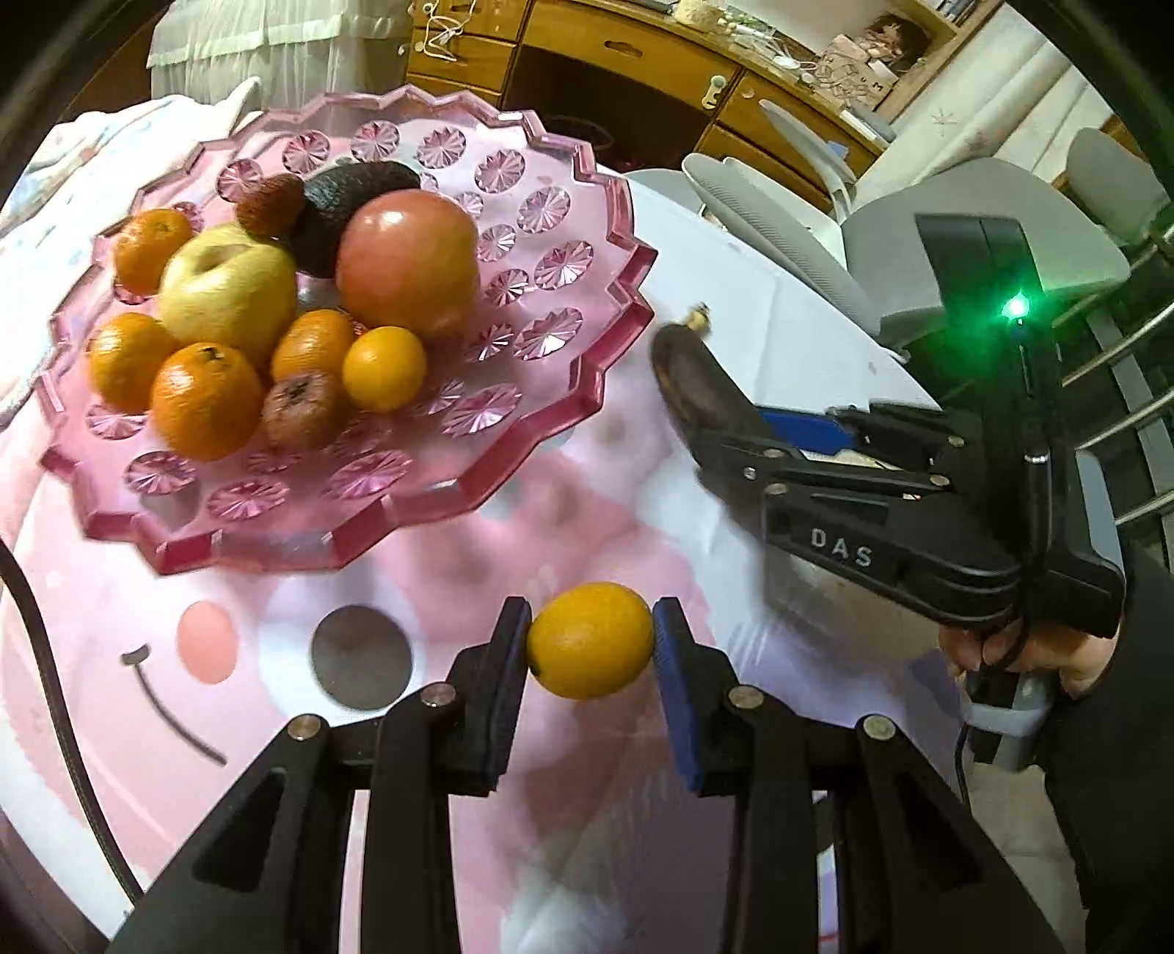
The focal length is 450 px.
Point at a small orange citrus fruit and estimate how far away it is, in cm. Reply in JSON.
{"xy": [591, 641], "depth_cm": 10.3}
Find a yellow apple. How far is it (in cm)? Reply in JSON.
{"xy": [228, 290], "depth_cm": 11.4}
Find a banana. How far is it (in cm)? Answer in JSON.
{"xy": [698, 382], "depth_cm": 18.7}
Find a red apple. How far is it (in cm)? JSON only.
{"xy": [408, 263], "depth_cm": 13.9}
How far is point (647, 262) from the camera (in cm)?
15.4
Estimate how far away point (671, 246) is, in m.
0.275
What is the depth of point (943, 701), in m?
0.222
